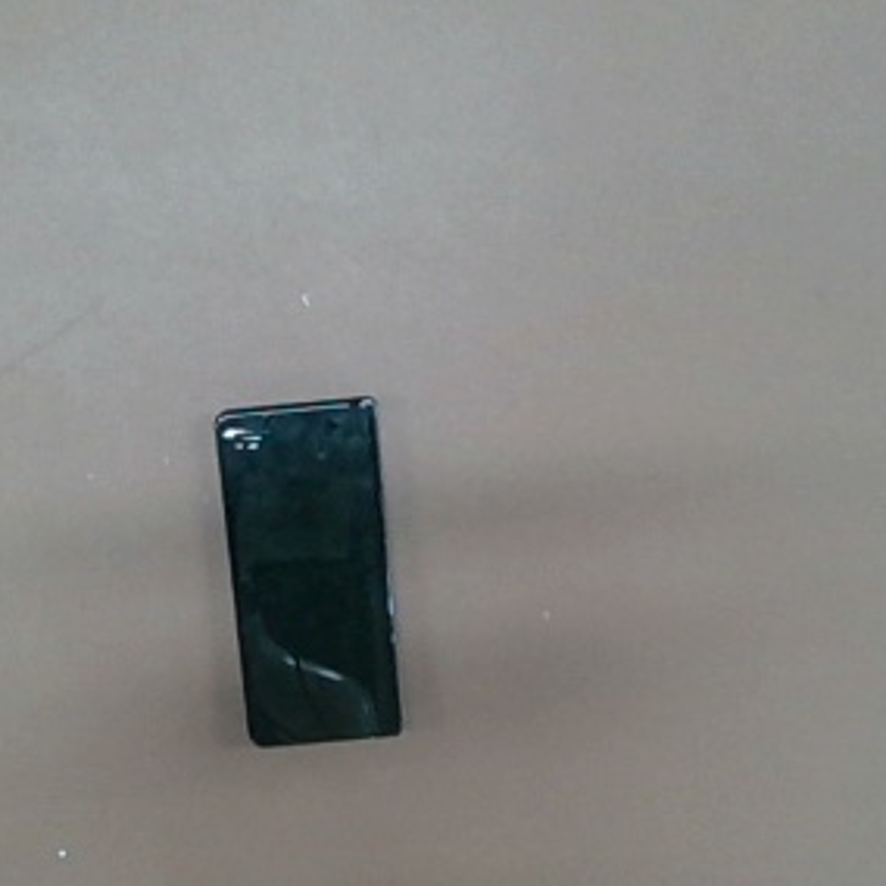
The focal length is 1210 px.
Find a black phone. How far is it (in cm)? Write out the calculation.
Location: (297, 463)
Edges: (294, 403), (324, 742)
Apparent span = √((324 − 294)² + (742 − 403)²) = 340 px
Real span ≈ 15.8 cm
Depth = focal length × real span / apparent span = 1210 × 15.8 / 340 = 56.2 cm
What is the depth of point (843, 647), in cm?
57.4
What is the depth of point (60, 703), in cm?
56.5
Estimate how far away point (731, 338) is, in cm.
54.2
